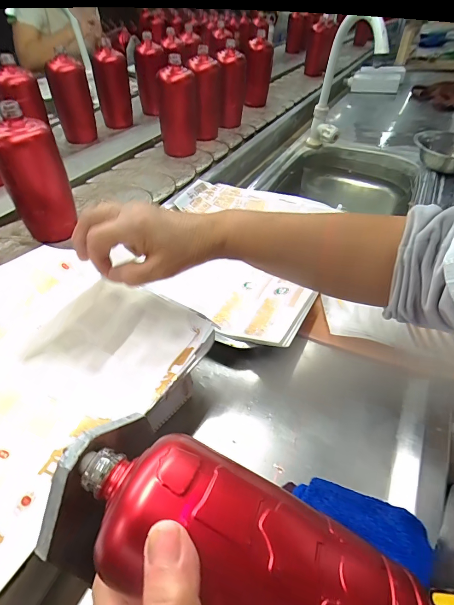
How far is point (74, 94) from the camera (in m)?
0.79
